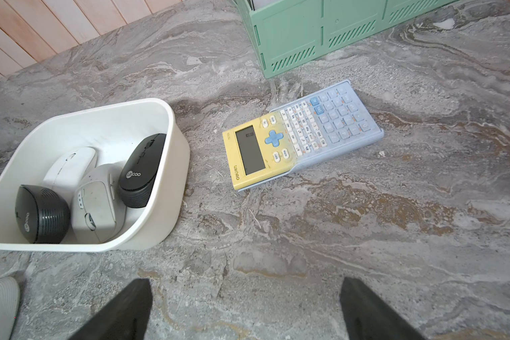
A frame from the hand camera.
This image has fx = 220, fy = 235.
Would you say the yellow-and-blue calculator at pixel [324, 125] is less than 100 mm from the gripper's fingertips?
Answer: no
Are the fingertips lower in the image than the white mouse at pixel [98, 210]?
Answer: yes
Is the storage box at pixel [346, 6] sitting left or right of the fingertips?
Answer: right
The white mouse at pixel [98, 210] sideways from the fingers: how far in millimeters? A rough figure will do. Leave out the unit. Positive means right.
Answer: -173
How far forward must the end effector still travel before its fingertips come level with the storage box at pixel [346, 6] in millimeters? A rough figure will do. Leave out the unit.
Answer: 259
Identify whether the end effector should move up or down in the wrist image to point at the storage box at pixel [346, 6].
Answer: up
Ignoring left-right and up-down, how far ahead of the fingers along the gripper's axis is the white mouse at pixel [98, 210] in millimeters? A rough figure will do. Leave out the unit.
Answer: 144
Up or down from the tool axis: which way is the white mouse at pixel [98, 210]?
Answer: down
